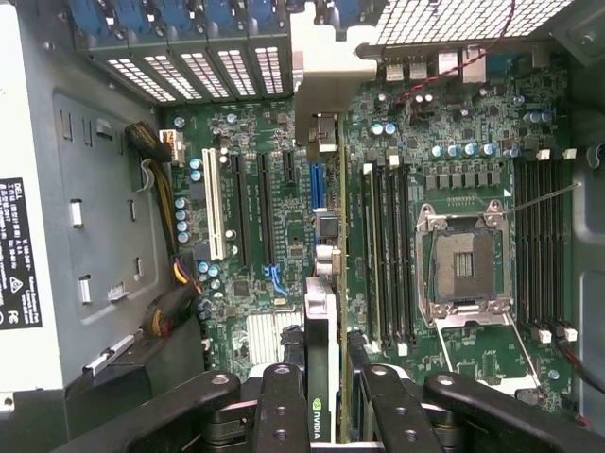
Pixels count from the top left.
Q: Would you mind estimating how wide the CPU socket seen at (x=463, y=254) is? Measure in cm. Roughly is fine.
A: 8
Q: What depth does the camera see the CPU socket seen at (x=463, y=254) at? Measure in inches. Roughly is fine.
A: 12
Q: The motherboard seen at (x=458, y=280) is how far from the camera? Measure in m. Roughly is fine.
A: 0.30
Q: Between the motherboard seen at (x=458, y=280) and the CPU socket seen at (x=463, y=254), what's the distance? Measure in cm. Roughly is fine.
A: 2
